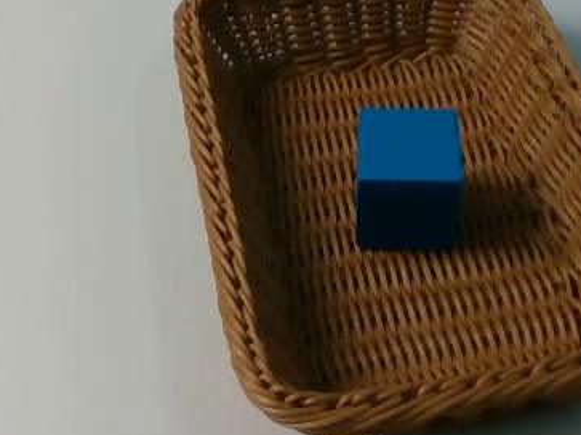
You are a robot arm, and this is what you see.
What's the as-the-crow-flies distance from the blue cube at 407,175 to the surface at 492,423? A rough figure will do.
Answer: 12 centimetres.
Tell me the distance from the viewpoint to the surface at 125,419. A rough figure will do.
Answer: 45 centimetres.
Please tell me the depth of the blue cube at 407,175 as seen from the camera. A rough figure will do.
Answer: 46 centimetres.
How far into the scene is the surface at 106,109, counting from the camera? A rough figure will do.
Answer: 60 centimetres.
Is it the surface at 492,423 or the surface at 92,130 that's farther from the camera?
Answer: The surface at 92,130.
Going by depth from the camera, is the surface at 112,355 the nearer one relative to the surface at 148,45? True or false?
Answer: True.
